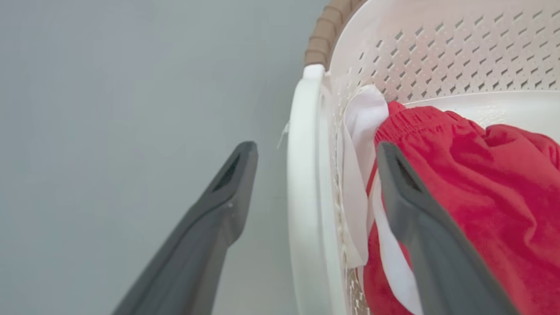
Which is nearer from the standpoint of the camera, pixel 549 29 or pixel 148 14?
pixel 549 29

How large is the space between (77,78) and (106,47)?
0.134 feet

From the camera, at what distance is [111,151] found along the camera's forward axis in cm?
28.5

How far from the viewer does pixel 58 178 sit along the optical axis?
286 millimetres

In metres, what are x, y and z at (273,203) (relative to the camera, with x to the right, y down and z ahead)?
(-0.005, 0.037, 0.255)

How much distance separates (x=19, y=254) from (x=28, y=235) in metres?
0.02

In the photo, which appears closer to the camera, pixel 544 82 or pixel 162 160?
pixel 544 82

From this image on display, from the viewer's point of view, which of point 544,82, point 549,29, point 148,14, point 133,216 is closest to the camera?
point 549,29

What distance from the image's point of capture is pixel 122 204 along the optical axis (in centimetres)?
27.3

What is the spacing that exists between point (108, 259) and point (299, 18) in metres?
0.27

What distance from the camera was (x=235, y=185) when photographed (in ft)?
0.28

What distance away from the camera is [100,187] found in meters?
0.28

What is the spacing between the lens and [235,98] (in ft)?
0.92

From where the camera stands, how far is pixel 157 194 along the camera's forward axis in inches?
10.68

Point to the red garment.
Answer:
[531,220]

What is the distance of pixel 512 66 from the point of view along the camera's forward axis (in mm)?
197

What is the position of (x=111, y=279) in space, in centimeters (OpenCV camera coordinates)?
(-13.5, 9.8, 26.2)

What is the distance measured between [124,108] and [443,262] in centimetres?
29.7
